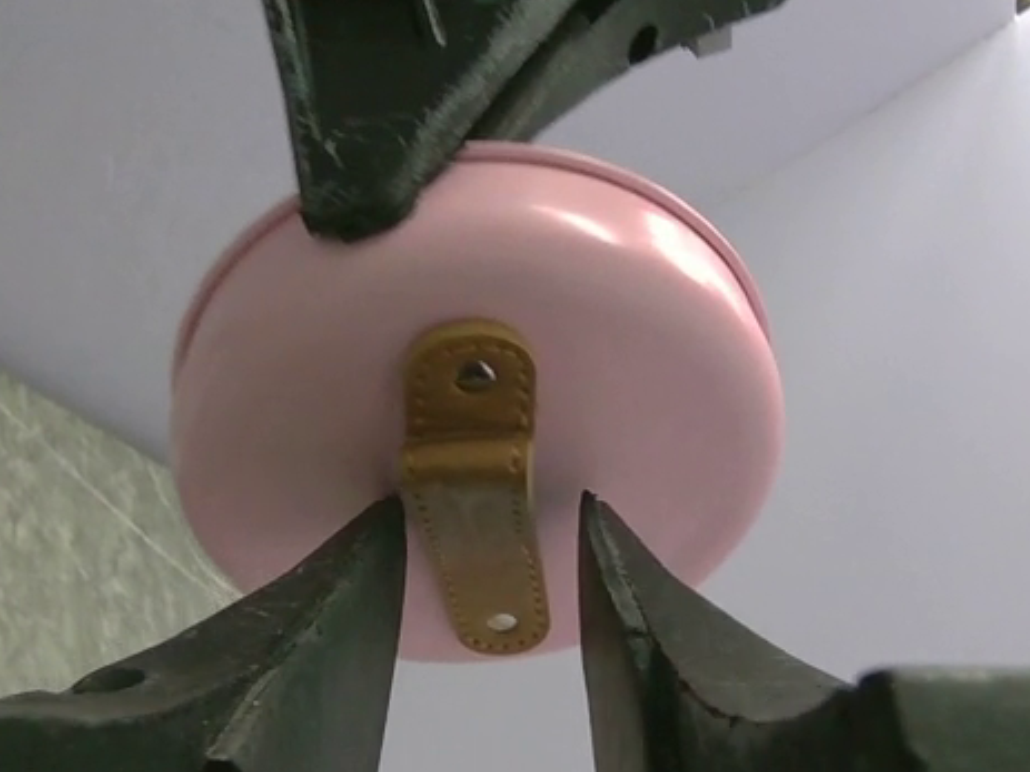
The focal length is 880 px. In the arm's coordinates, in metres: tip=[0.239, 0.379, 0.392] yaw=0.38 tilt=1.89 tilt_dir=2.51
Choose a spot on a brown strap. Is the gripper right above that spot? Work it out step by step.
Brown strap: pixel (468, 450)
Spot straight below the gripper: (485, 519)
Gap right in the image ≈ -0.016 m
Gap up in the image ≈ -0.018 m, after correcting for the viewing angle (in raw pixels, the point is above the landing spot)
Image right, in the arm's axes = (cos(yaw), sin(yaw)) = (cos(0.38), sin(0.38)) = (0.929, 0.371)
Image up, in the arm's axes = (-sin(yaw), cos(yaw)) = (-0.371, 0.929)
Move = gap right * image right + gap up * image up = -0.016 * (0.929, 0.371) + (-0.018) * (-0.371, 0.929) = (-0.008, -0.023) m
New position = tip + move = (0.239, 0.379) + (-0.008, -0.023) = (0.231, 0.356) m
Length of the move = sqrt((-0.008)^2 + (-0.023)^2) = 0.024 m
Lined up (within 0.02 m)? 0.024 >= 0.02, so no
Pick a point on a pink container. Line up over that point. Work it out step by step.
Pink container: pixel (637, 310)
Spot straight below the gripper: (485, 519)
Gap right in the image ≈ -0.019 m, after correcting for the viewing angle (in raw pixels, the point is right of the landing spot)
Gap up in the image ≈ -0.013 m, after correcting for the viewing angle (in raw pixels, the point is above the landing spot)
Image right, in the arm's axes = (cos(yaw), sin(yaw)) = (cos(0.38), sin(0.38)) = (0.929, 0.371)
Image up, in the arm's axes = (-sin(yaw), cos(yaw)) = (-0.371, 0.929)
Move = gap right * image right + gap up * image up = -0.019 * (0.929, 0.371) + (-0.013) * (-0.371, 0.929) = (-0.013, -0.019) m
New position = tip + move = (0.239, 0.379) + (-0.013, -0.019) = (0.226, 0.360) m
Length of the move = sqrt((-0.013)^2 + (-0.019)^2) = 0.023 m
Lined up before moving (within 0.02 m)? 0.023 >= 0.02, so no
